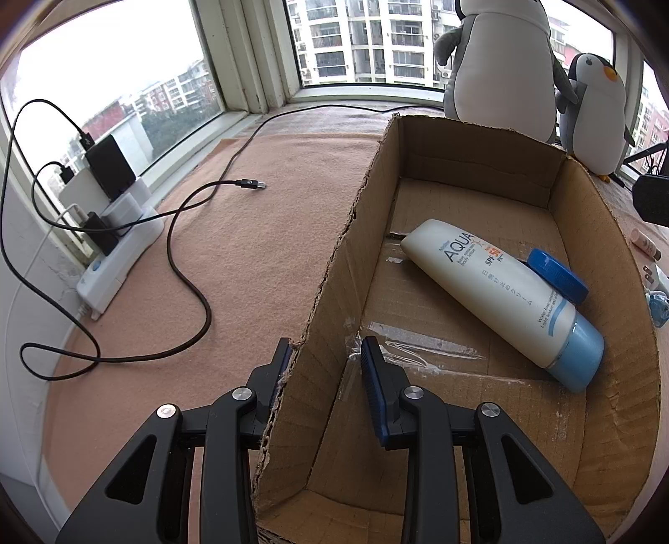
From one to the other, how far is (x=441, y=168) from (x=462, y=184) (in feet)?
0.08

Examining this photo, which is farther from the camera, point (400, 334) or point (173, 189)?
point (173, 189)

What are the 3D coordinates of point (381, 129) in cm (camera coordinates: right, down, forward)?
(7.1, -20.1, 30.1)

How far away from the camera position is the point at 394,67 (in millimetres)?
342

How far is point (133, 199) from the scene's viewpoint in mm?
195

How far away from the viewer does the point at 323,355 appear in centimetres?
9.4

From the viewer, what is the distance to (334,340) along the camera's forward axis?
0.339ft

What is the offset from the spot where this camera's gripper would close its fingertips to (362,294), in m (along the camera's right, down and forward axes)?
(0.018, -0.026, 0.007)

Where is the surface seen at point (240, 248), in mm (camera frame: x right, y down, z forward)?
(-70, -23, 195)

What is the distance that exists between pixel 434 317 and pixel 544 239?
0.13 m

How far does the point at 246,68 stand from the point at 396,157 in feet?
1.25

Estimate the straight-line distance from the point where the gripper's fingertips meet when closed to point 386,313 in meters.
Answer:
0.04

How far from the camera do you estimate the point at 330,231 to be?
19.1 centimetres

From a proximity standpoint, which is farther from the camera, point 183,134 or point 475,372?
point 183,134

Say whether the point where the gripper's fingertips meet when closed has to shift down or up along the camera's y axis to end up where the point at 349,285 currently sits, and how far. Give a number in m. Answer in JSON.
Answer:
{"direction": "up", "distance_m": 0.032}

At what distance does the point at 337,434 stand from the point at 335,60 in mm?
552

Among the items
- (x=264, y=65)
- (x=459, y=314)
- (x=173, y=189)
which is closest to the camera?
(x=459, y=314)

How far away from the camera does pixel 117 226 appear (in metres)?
0.18

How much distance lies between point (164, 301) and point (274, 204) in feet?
0.41

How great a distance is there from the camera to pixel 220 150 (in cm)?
32.6

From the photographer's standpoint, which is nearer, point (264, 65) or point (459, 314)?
point (459, 314)

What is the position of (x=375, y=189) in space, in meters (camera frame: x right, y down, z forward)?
(0.026, -0.050, 0.137)

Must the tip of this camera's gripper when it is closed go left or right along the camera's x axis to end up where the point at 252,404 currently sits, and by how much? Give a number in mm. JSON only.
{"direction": "left", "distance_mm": 24}

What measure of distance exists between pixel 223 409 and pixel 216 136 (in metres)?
0.43

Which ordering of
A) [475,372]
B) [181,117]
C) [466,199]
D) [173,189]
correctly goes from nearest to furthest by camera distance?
[475,372]
[466,199]
[173,189]
[181,117]

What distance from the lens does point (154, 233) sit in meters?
0.22

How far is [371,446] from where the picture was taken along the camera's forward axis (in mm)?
100
